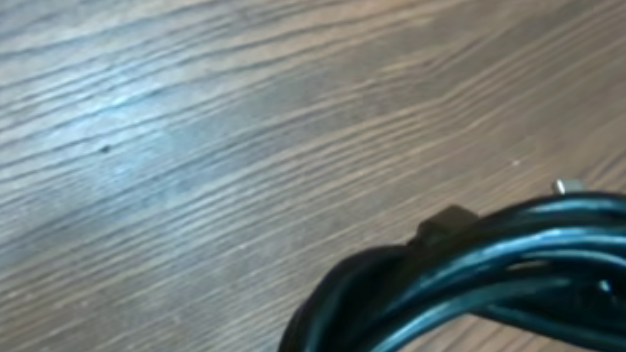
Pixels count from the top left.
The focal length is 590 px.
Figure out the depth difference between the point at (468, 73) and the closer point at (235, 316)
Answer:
5.6 cm
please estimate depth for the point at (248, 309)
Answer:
26.2 cm
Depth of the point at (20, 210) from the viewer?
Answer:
23.4 cm
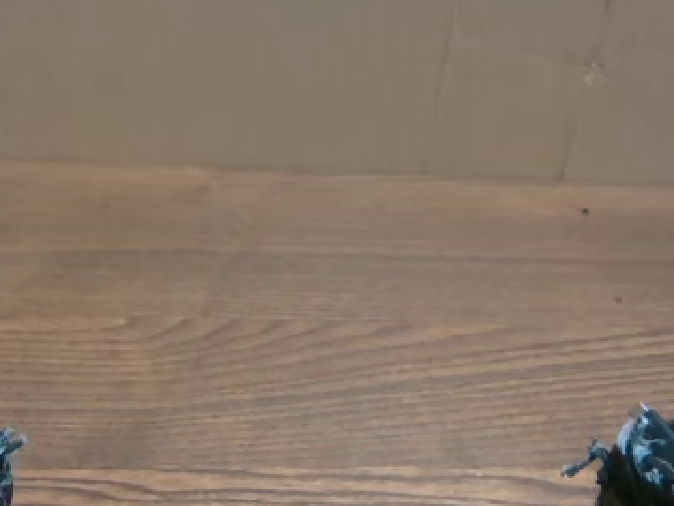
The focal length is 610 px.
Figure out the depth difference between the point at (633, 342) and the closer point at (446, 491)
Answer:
11.9 cm
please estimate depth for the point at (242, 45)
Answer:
56.0 cm
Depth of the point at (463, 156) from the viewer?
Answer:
63.2 cm
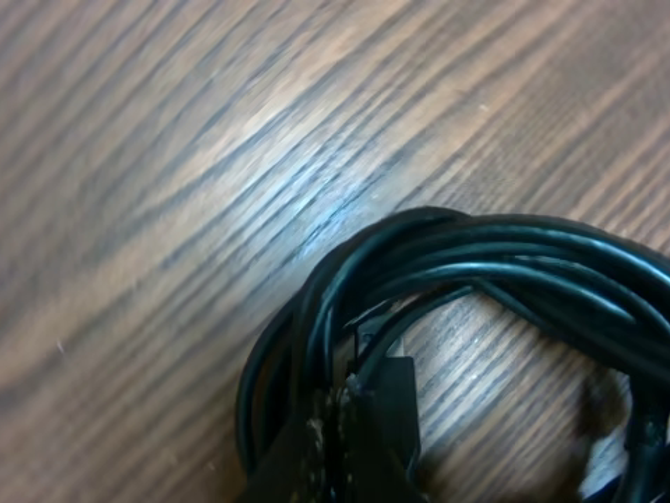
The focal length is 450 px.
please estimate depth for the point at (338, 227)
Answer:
12.4 cm
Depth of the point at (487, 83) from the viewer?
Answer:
13.0 cm
